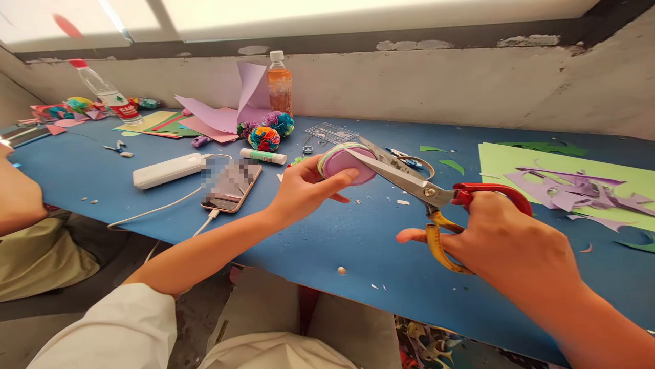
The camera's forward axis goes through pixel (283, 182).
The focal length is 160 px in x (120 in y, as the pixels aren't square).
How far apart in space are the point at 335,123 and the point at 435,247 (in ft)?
1.580

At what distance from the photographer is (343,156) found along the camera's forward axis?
0.486ft

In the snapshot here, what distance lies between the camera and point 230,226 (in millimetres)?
194

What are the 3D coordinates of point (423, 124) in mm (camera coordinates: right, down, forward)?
(424, -234, 490)

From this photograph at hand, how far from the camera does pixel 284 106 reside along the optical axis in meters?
0.465

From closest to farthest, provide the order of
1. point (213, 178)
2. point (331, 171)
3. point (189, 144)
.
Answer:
point (331, 171) < point (213, 178) < point (189, 144)

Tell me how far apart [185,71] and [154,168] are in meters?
0.621

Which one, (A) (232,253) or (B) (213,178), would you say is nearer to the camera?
(A) (232,253)

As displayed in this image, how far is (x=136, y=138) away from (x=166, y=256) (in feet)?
1.839

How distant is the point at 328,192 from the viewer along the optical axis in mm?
149

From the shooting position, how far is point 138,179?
1.143ft

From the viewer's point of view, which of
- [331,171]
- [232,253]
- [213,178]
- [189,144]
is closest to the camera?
[331,171]

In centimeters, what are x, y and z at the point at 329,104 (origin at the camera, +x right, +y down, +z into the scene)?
(15.8, -35.1, 54.5)

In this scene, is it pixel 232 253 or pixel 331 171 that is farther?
pixel 232 253

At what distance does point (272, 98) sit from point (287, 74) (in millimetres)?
77

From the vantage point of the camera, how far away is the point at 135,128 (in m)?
0.578

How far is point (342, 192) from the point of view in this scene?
0.319m

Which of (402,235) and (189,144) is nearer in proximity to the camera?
(402,235)

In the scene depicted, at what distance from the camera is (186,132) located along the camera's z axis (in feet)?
1.719

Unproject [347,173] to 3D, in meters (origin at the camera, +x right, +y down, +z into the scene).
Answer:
(0.059, -0.012, 0.148)

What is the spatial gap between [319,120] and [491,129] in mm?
504

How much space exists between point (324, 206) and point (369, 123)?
1.361 ft

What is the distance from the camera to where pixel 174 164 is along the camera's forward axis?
36.6 centimetres
